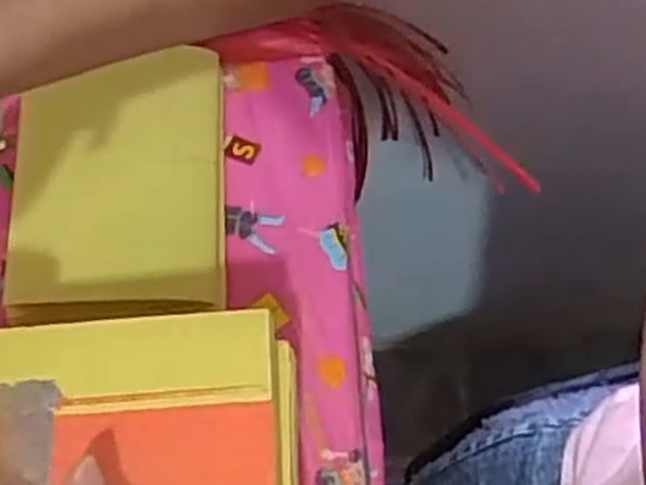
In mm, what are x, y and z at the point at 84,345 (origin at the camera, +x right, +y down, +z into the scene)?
(-90, 39, 352)

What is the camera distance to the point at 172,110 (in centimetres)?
53.8

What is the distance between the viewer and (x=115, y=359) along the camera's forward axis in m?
0.349

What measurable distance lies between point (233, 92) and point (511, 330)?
0.784 m

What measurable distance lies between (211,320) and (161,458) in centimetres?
5.3

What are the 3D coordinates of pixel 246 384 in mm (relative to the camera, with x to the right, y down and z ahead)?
(-28, 52, 342)

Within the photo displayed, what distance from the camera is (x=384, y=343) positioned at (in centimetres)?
126.8

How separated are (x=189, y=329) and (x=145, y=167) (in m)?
0.202

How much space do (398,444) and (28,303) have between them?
900 mm

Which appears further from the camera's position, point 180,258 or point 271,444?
point 180,258

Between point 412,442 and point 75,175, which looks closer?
point 75,175

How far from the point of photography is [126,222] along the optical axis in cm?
51.5

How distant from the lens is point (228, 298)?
0.519m

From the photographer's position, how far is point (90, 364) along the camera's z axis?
34.9 centimetres

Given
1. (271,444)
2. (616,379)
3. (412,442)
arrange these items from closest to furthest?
(271,444) < (616,379) < (412,442)

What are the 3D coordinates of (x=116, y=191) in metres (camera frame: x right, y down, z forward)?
(-0.116, -0.029, 0.523)

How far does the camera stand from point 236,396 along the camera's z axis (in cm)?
34.1

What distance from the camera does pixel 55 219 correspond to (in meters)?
0.511

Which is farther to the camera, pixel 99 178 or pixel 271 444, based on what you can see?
pixel 99 178

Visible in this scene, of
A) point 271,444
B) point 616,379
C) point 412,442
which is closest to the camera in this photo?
point 271,444

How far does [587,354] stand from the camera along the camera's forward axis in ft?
4.270

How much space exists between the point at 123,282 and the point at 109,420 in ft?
0.530

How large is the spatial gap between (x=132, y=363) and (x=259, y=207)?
0.211m
